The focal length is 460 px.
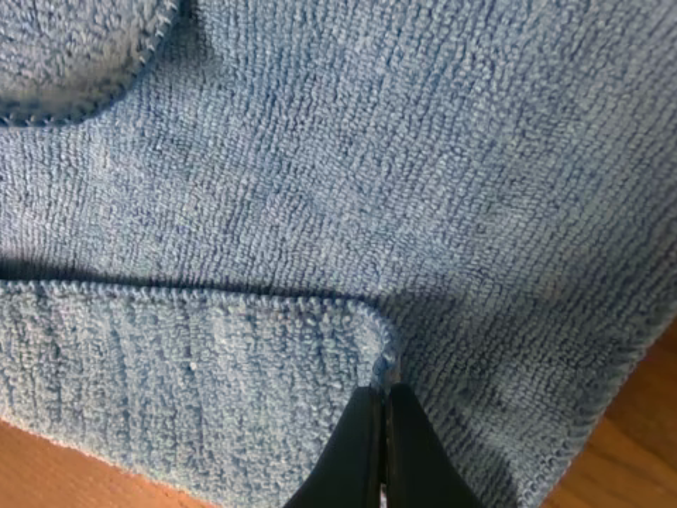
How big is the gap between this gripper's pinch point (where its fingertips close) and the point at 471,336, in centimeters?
2.7

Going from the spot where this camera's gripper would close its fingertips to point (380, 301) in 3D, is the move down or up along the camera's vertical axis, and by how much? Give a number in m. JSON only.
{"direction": "up", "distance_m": 0.024}

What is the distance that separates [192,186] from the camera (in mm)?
109

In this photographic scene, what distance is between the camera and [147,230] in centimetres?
11.8

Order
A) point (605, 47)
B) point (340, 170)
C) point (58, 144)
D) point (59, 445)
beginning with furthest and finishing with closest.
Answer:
point (59, 445) → point (58, 144) → point (340, 170) → point (605, 47)

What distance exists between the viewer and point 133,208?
0.384 feet

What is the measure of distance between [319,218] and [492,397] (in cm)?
5.4

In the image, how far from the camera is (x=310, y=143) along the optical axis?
0.10 meters

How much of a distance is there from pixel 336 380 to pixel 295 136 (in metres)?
0.06

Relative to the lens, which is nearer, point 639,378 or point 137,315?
point 639,378

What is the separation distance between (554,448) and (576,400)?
13 mm

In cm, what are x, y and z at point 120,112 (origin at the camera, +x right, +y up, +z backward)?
(-4.9, 3.2, -10.8)

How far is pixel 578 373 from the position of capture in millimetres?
90

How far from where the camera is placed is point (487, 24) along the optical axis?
0.258 ft

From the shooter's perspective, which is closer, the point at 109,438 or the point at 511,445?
the point at 511,445

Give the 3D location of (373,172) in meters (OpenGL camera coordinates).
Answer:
(0.007, 0.017, -0.093)

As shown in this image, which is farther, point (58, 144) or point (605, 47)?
point (58, 144)

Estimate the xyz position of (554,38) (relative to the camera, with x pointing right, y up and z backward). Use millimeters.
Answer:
(38, 37, -76)

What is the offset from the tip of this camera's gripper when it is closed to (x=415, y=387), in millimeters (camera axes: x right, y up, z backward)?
(10, 4, -9)

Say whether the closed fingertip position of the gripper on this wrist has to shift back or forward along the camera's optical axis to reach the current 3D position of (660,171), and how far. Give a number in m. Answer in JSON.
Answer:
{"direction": "back", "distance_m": 0.018}

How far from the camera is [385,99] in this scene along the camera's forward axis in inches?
3.48

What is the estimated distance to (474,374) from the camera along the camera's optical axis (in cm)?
9.8

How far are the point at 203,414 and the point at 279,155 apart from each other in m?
0.07

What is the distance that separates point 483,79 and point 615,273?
4.4cm

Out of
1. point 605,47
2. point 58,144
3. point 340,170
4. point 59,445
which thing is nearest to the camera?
point 605,47

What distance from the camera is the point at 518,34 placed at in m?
0.08

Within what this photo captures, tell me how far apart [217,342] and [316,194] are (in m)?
0.05
